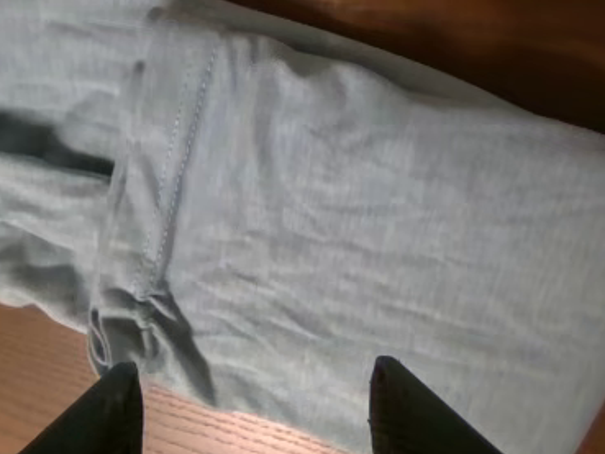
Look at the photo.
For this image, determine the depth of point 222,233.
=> ~8.1 inches
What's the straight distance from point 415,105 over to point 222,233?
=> ~3.3 inches
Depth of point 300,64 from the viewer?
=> ~7.1 inches
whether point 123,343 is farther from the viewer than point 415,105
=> Yep
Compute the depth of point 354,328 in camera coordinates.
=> ~8.5 inches
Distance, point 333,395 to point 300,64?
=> ~5.3 inches
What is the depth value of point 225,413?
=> ~9.4 inches
